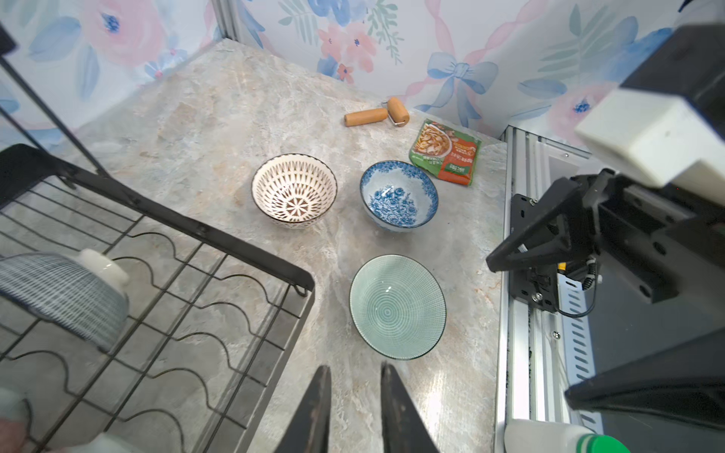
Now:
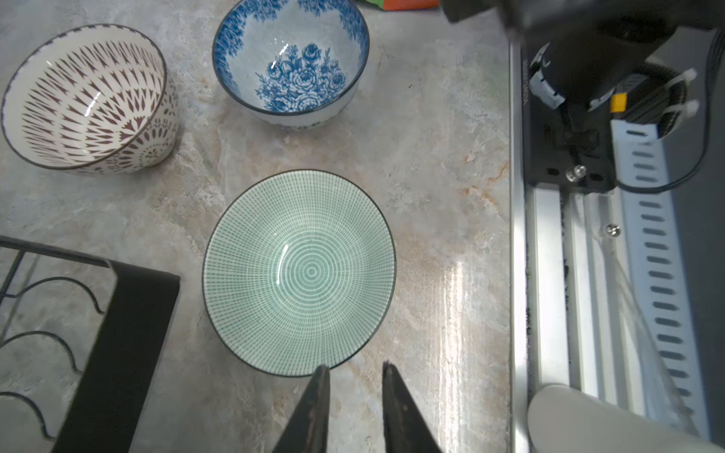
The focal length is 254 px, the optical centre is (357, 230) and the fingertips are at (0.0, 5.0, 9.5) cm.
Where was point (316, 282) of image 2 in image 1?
[389, 319]
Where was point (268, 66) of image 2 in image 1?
[375, 192]
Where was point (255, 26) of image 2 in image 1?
[376, 174]
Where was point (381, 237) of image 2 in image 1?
[436, 302]
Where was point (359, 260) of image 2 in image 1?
[417, 312]
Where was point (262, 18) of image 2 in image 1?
[381, 171]
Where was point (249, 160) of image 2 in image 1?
[354, 238]
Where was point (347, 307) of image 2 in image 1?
[408, 336]
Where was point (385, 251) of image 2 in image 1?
[439, 310]
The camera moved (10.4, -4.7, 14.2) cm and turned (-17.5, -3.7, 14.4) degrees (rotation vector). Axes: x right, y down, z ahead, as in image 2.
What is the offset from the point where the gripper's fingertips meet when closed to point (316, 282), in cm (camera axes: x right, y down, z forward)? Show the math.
Match in image 1: (389, 319)
Lens distortion: small
Without the rotation = (389, 319) rotated by (17.5, 3.7, -14.4) degrees = (415, 227)
Disparity in x = 415 - 316 = 99 px
Pixels from centre = 415 - 357 = 58 px
Depth = (focal length * move right - pixels from centre * move ahead) / disparity = (254 * 10.4 - 58 * 14.2) / 99 = (2641.6 - 823.6) / 99 = 1818 / 99 = 18.4 cm
Right of the camera ≈ -2.9 cm
Down from the camera ≈ 3.5 cm
Offset = (right, down, depth) - fingertips = (-2.9, 3.5, 18.4) - (0.0, 5.0, 9.5) = (-2.9, -1.5, 8.9) cm
Between the fingers? no
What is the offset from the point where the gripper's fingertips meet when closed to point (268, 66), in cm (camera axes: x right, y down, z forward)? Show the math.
Match in image 1: (375, 192)
Lens distortion: small
Without the rotation = (375, 192) rotated by (17.5, 3.7, -14.4) degrees = (373, 100)
Disparity in x = 373 - 268 = 105 px
Pixels from centre = 373 - 357 = 16 px
Depth = (focal length * move right - pixels from centre * move ahead) / disparity = (254 * 10.4 - 16 * 14.2) / 105 = (2641.6 - 227.2) / 105 = 2414.4 / 105 = 23.0 cm
Right of the camera ≈ -8.0 cm
Down from the camera ≈ -14.0 cm
Offset = (right, down, depth) - fingertips = (-8.0, -14.0, 23.0) - (0.0, 5.0, 9.5) = (-8.0, -19.0, 13.5) cm
Between the fingers? no
